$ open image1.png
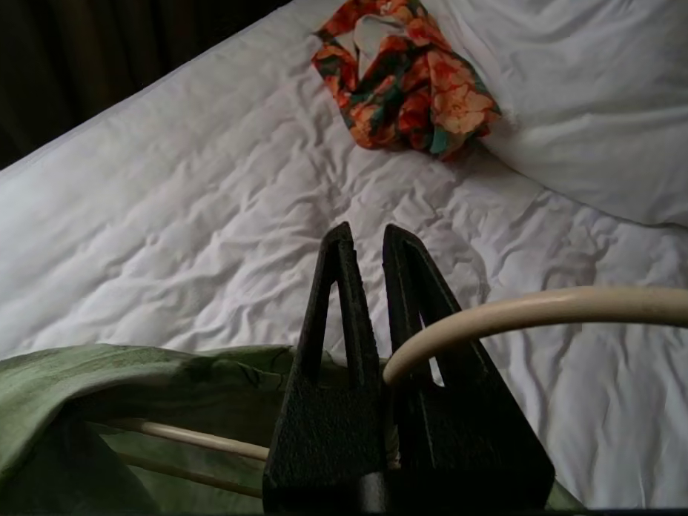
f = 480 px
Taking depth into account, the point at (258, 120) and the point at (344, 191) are 21 centimetres apart.
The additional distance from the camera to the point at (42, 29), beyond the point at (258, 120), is 60 centimetres.
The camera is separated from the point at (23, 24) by 140 centimetres.
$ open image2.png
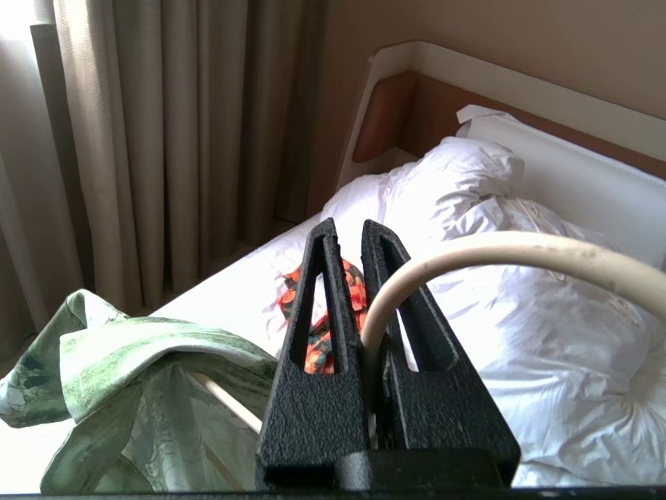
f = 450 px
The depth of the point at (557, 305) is 95 centimetres.
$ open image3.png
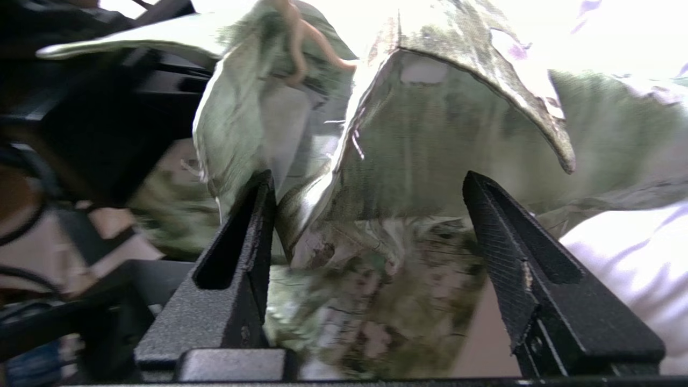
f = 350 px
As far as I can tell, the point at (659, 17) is 42 centimetres from the camera.
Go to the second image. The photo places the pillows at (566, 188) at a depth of 133 centimetres.
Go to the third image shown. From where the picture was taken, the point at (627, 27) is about 43 centimetres away.
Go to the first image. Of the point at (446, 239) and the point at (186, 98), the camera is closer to the point at (446, 239).
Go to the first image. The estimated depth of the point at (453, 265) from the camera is 70 centimetres.
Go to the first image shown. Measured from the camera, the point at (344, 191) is 76 centimetres away.
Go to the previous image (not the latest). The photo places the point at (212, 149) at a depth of 186 centimetres.
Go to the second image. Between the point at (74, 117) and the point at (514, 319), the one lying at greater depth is the point at (74, 117).
